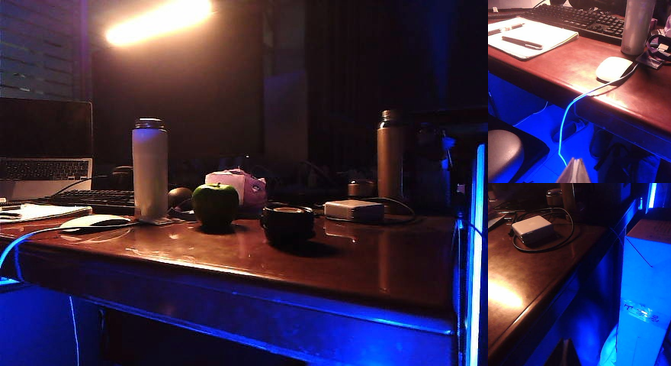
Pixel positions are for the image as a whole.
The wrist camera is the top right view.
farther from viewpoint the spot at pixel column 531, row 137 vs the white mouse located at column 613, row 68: the spot at pixel column 531, row 137
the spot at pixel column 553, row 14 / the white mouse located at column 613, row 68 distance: 432 mm
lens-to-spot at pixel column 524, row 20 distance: 675 mm
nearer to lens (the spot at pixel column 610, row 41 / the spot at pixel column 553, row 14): the spot at pixel column 610, row 41
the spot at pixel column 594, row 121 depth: 336 mm
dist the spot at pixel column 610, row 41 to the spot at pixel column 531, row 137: 400 mm
